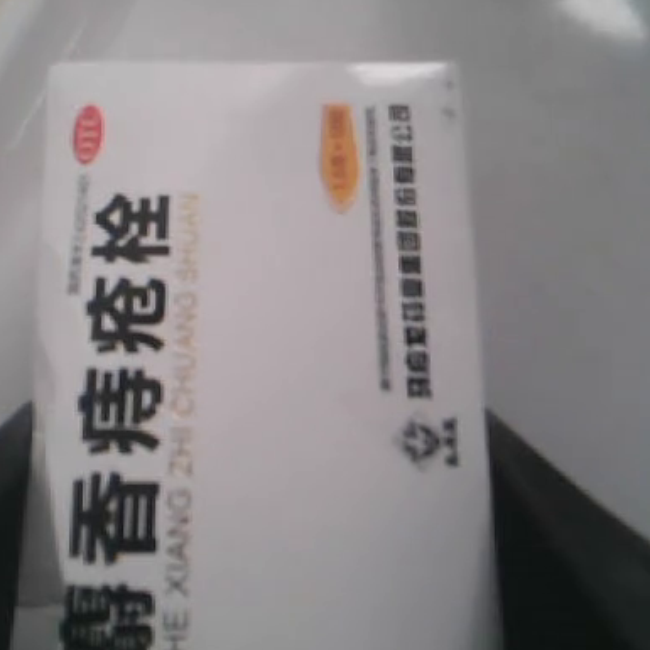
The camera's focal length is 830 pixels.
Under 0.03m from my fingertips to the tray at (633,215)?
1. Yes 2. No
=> 2. No
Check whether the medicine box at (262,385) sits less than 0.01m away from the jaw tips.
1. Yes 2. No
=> 2. No
